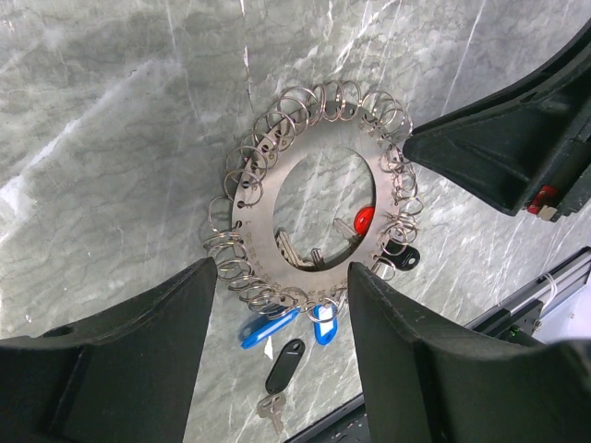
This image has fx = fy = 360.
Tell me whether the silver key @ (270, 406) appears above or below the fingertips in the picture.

The silver key @ (270, 406) appears below the fingertips in the picture.

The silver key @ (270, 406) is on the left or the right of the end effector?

For the silver key @ (270, 406), it's left.

